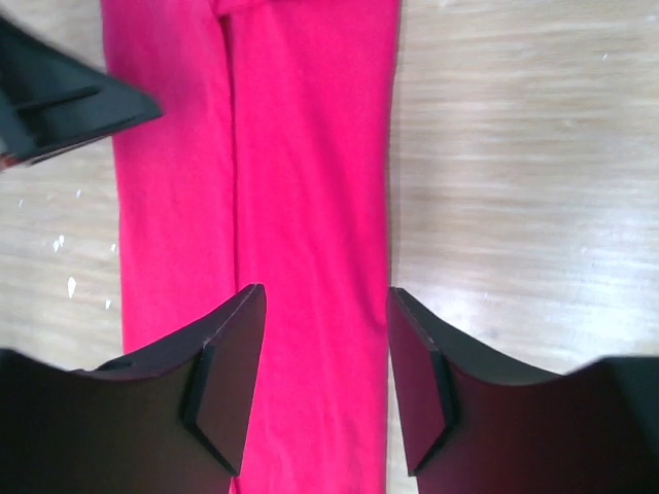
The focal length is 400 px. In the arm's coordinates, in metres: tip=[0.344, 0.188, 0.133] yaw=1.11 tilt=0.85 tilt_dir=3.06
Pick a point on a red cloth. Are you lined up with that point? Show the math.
Red cloth: pixel (254, 185)
Spot straight below the gripper: (397, 257)
Error right in the picture ≈ -0.096 m
Error up in the picture ≈ 0.046 m
Picture right, in the arm's axes = (cos(yaw), sin(yaw)) = (cos(1.11), sin(1.11)) = (0.445, 0.896)
Picture up, in the arm's axes = (-sin(yaw), cos(yaw)) = (-0.896, 0.445)
Move = error right * picture right + error up * picture up = -0.096 * (0.445, 0.896) + 0.046 * (-0.896, 0.445) = (-0.084, -0.066) m
Goal = tip + move = (0.344, 0.188) + (-0.084, -0.066) = (0.260, 0.122) m
Length of the move = sqrt((-0.084)^2 + (-0.066)^2) = 0.107 m
Lined up (within 0.02 m)? 0.107 >= 0.02, so no
